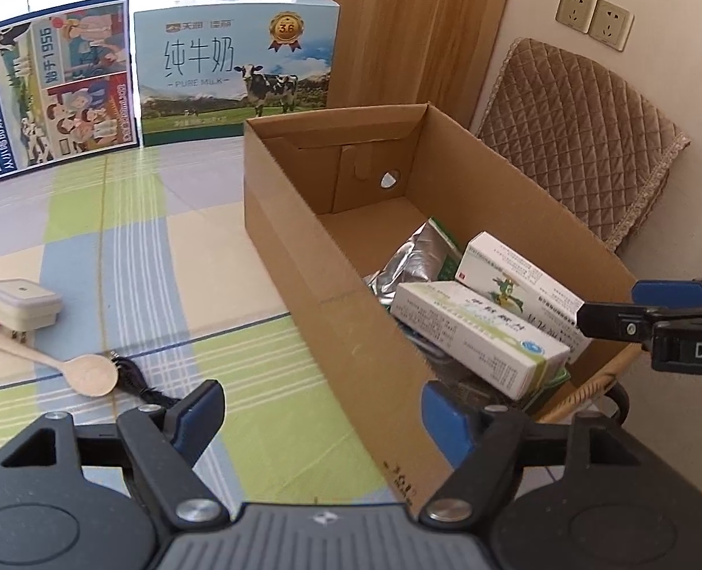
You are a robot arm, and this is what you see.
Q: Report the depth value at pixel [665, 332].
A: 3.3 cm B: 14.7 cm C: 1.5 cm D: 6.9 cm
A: B
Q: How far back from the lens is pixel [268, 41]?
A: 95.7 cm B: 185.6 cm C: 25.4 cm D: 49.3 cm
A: D
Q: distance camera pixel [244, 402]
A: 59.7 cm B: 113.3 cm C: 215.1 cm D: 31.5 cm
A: D
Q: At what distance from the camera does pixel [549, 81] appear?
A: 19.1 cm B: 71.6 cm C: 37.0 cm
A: B
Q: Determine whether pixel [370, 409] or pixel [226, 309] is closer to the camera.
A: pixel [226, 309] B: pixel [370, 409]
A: B
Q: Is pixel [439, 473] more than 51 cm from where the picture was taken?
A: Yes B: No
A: B
